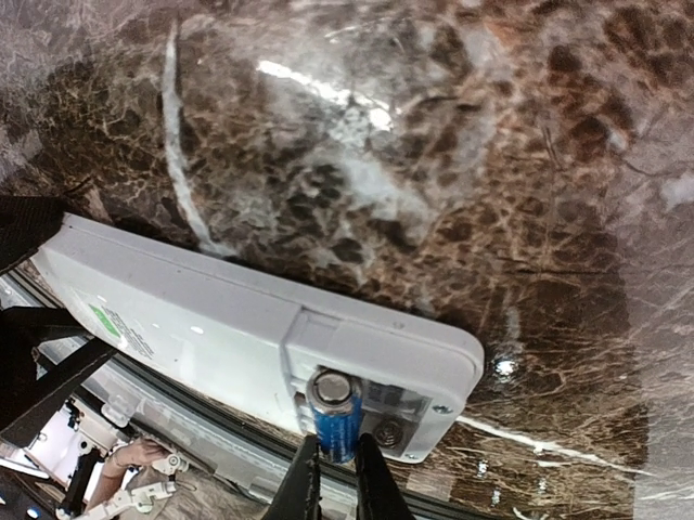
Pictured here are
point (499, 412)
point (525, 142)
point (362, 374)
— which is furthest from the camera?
point (499, 412)

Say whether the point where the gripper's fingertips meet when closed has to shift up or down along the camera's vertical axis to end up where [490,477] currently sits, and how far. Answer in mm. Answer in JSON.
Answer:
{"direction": "down", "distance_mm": 36}

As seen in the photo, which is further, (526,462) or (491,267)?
(526,462)

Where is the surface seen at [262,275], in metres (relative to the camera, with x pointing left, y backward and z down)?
(0.014, -0.071, 0.003)

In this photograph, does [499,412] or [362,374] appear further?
[499,412]

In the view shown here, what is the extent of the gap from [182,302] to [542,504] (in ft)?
0.613

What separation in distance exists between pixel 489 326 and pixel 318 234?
36 mm

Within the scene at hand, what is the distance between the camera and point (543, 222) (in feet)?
0.150

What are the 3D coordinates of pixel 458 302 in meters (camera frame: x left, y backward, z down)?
(-0.021, -0.063, 0.007)

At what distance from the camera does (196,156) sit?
2.40 inches

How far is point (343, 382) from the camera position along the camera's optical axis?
0.208ft

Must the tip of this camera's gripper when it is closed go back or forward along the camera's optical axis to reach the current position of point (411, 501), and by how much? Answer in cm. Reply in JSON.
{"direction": "forward", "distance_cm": 10.6}

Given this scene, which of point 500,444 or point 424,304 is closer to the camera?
point 424,304

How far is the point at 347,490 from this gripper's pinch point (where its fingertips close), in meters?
0.166

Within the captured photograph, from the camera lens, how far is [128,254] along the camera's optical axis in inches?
3.02

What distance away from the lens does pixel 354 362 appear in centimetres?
6.1

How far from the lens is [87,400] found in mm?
587

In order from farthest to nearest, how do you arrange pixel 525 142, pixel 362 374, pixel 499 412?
pixel 499 412 → pixel 362 374 → pixel 525 142

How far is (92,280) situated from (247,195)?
50mm

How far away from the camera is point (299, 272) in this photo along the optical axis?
0.239ft

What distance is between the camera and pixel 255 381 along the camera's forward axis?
0.079 m

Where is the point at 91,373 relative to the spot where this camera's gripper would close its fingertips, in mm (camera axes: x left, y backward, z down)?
(101, -31, -6)

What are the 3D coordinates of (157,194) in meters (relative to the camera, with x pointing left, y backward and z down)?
(0.038, -0.073, -0.014)

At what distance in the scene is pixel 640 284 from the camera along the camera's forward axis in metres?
0.045

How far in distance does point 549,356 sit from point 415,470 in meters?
0.110

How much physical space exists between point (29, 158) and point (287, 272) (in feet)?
0.304

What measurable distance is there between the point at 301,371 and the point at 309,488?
26 mm
